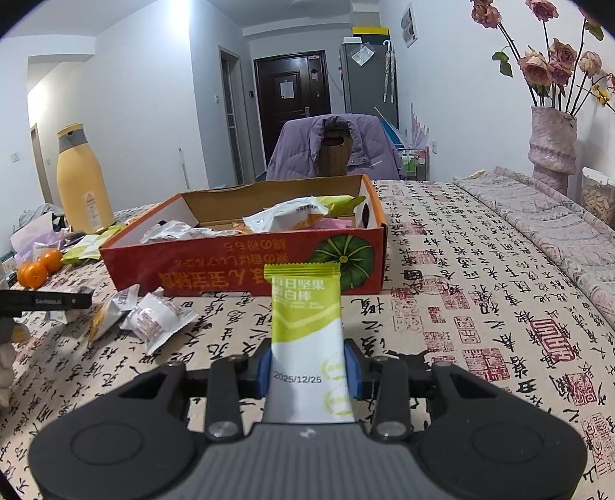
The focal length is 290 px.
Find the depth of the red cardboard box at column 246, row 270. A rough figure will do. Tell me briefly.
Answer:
The red cardboard box at column 246, row 270 appears at a camera distance of 0.3 m.
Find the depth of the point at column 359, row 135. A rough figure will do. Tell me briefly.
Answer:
The point at column 359, row 135 appears at a camera distance of 1.1 m.
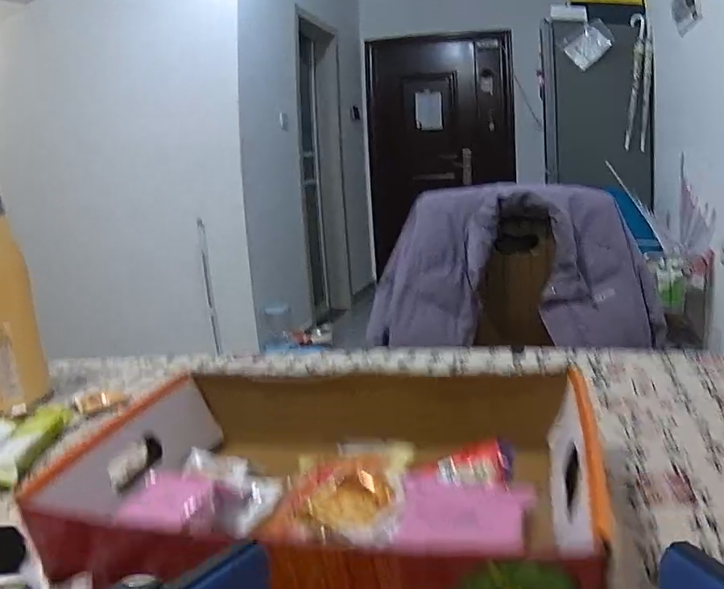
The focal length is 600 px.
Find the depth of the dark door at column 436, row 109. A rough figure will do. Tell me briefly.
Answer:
The dark door at column 436, row 109 appears at a camera distance of 4.7 m.
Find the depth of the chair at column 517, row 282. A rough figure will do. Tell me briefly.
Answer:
The chair at column 517, row 282 appears at a camera distance of 1.2 m.
